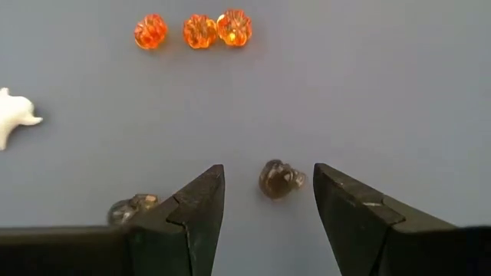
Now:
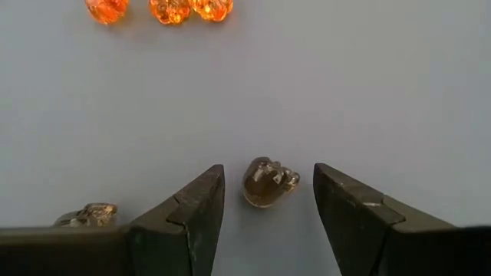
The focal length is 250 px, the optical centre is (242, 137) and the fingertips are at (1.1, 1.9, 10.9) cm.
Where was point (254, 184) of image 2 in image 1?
[269, 181]
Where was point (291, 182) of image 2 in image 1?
[298, 180]
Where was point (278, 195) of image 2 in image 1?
[288, 190]
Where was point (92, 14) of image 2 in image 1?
[137, 41]
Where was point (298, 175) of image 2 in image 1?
[304, 174]
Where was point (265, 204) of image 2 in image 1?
[277, 197]
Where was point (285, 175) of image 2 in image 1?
[294, 174]
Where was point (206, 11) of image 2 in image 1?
[231, 38]
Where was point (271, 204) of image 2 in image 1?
[282, 198]
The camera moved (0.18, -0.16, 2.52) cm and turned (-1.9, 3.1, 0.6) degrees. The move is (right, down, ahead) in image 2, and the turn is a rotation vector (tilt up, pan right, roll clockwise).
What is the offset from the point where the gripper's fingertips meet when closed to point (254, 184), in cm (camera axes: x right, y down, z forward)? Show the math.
Same point in image 1: (269, 181)
Lens distortion: small
Without the rotation = (269, 181) rotated by (1.9, -3.1, -0.6) degrees = (256, 172)
Disparity in y = 172 - 184 = -12 px
Pixels from centre = 172 - 137 = 35 px
Depth = (focal length * move down - pixels from centre * move ahead) / disparity = (250 * (-0.16) - 35 * 2.52) / (-12) = (-40 - 88.2) / (-12) = -128.2 / (-12) = 10.7 cm
Right of the camera = (x - centre x) * depth / focal length = (254 - 242) * 10.7 / 250 = 0.5 cm
Down from the camera = (y - centre y) * depth / focal length = (184 - 137) * 10.7 / 250 = 2.0 cm
From the fingertips = (right, down, depth) - fingertips = (0.5, 2.0, 10.7) - (1.1, 1.9, 10.9) = (-0.6, 0.1, -0.2) cm
Would the fingertips close on that exact spot? yes
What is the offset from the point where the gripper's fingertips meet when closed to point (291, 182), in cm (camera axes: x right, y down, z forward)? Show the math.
Same point in image 1: (298, 180)
Lens distortion: small
Without the rotation = (298, 180) rotated by (1.9, -3.1, -0.6) degrees = (284, 171)
Disparity in y = 171 - 182 = -11 px
Pixels from centre = 171 - 137 = 34 px
Depth = (focal length * move down - pixels from centre * move ahead) / disparity = (250 * (-0.16) - 34 * 2.52) / (-11) = (-40 - 85.68) / (-11) = -125.68 / (-11) = 11.4 cm
Right of the camera = (x - centre x) * depth / focal length = (291 - 242) * 11.4 / 250 = 2.2 cm
Down from the camera = (y - centre y) * depth / focal length = (182 - 137) * 11.4 / 250 = 2.1 cm
From the fingertips = (right, down, depth) - fingertips = (2.2, 2.1, 11.4) - (1.1, 1.9, 10.9) = (1.1, 0.2, 0.5) cm
Would the fingertips close on that exact spot? yes
